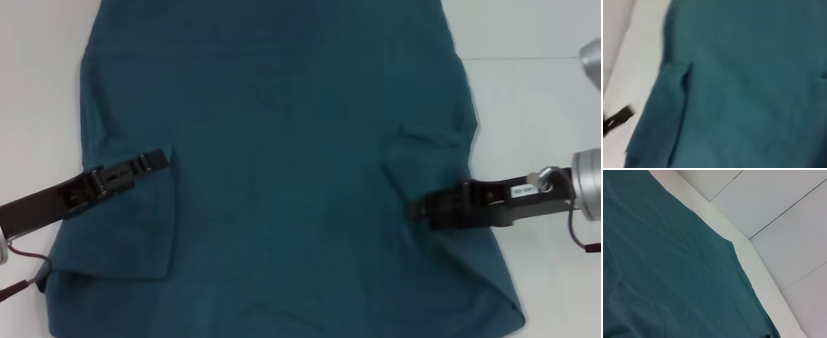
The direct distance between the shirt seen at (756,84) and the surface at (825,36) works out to 9.5 centimeters.
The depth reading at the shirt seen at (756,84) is 31.6 centimeters.
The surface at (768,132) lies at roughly 27.9 centimeters from the camera.
